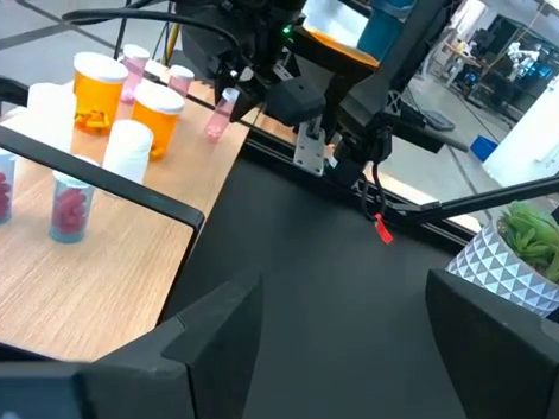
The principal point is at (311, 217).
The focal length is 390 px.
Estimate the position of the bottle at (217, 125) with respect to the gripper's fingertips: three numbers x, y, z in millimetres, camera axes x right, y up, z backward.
-127, 133, -368
